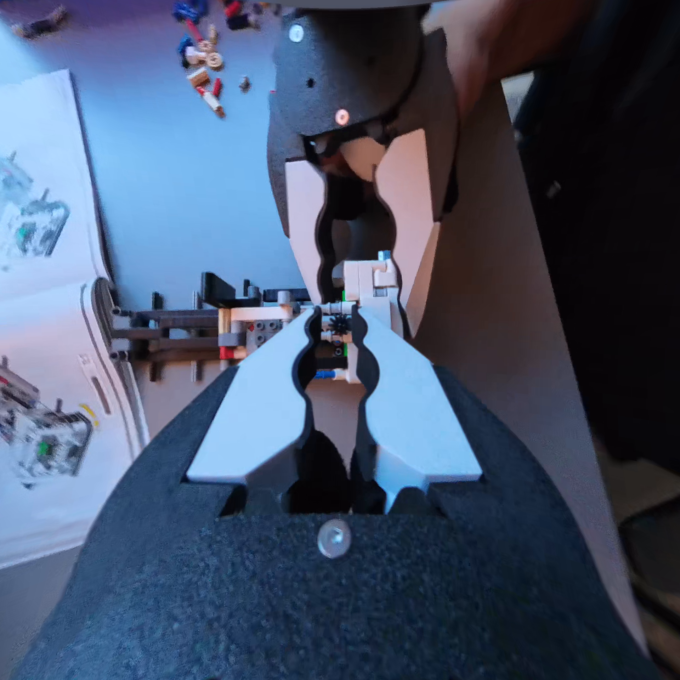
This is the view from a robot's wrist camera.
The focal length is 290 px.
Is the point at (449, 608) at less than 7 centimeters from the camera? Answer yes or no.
Yes

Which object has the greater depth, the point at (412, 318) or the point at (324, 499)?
The point at (324, 499)

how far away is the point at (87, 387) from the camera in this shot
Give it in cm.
About 21.4 centimeters

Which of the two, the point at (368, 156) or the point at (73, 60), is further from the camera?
The point at (73, 60)

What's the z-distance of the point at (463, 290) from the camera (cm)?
About 22.8 centimeters

